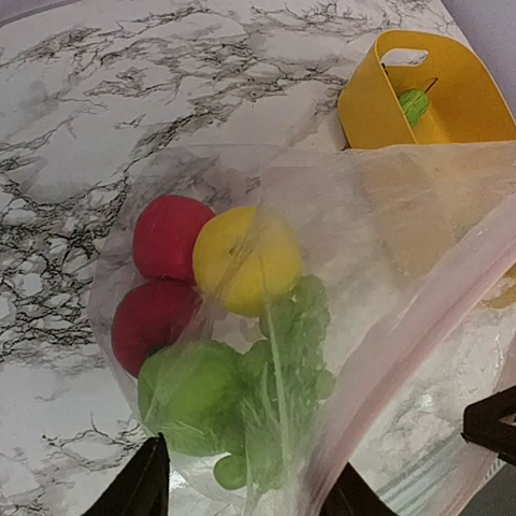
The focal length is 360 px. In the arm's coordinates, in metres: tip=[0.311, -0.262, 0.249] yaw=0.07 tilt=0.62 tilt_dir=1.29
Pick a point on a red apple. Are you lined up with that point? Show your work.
Red apple: at (169, 226)
Spot straight below the gripper: (193, 389)
Offset right in the picture ≈ -0.010 m
Offset up in the picture ≈ 0.110 m
Picture right, in the arm's axes = (cos(yaw), sin(yaw)) = (cos(0.07), sin(0.07)) = (0.998, 0.070)
Picture up, in the arm's axes = (-sin(yaw), cos(yaw)) = (-0.070, 0.998)
Move = offset right × picture right + offset up × picture up = -0.010 × (0.998, 0.070) + 0.110 × (-0.070, 0.998) = (-0.018, 0.109) m
New position = tip + move = (0.311, -0.262) + (-0.018, 0.109) = (0.293, -0.153) m
Length of the move = √((-0.018)² + 0.109²) = 0.110 m
Lined up (within 0.02 m)? 0.110 ≥ 0.02, so no
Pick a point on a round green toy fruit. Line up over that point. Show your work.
Round green toy fruit: at (188, 382)
Spot straight below the gripper: (193, 389)
Offset right in the picture ≈ -0.003 m
Offset up in the picture ≈ 0.004 m
Picture right, in the arm's axes = (cos(yaw), sin(yaw)) = (cos(0.07), sin(0.07)) = (0.998, 0.070)
Picture up, in the arm's axes = (-sin(yaw), cos(yaw)) = (-0.070, 0.998)
Move = offset right × picture right + offset up × picture up = -0.003 × (0.998, 0.070) + 0.004 × (-0.070, 0.998) = (-0.003, 0.004) m
New position = tip + move = (0.311, -0.262) + (-0.003, 0.004) = (0.308, -0.258) m
Length of the move = √((-0.003)² + 0.004²) = 0.005 m
Lined up to begin with (within 0.02 m)? 0.005 < 0.02, so yes
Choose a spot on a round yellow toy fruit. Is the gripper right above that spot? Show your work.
Round yellow toy fruit: at (241, 266)
Spot straight below the gripper: (193, 389)
Offset right in the picture ≈ 0.033 m
Offset up in the picture ≈ 0.073 m
Picture right, in the arm's axes = (cos(yaw), sin(yaw)) = (cos(0.07), sin(0.07)) = (0.998, 0.070)
Picture up, in the arm's axes = (-sin(yaw), cos(yaw)) = (-0.070, 0.998)
Move = offset right × picture right + offset up × picture up = 0.033 × (0.998, 0.070) + 0.073 × (-0.070, 0.998) = (0.028, 0.075) m
New position = tip + move = (0.311, -0.262) + (0.028, 0.075) = (0.339, -0.187) m
Length of the move = √(0.028² + 0.075²) = 0.080 m
Lined up (within 0.02 m)? 0.080 ≥ 0.02, so no
